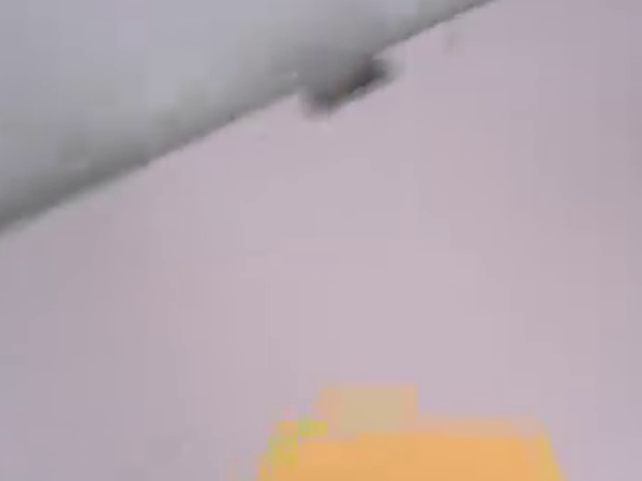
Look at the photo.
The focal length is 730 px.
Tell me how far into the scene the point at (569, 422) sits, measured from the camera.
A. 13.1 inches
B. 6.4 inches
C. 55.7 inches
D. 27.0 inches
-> A. 13.1 inches
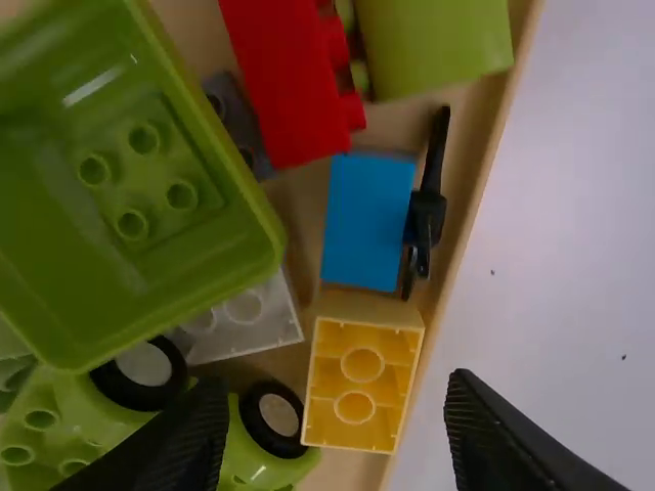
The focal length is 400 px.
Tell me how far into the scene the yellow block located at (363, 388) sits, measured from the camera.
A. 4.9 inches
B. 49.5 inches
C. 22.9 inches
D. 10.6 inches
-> A. 4.9 inches
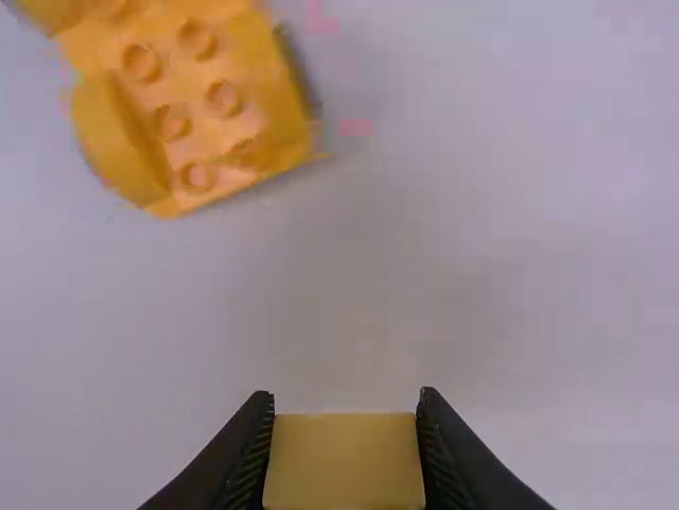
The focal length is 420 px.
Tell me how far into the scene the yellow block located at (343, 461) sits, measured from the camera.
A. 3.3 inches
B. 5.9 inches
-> A. 3.3 inches
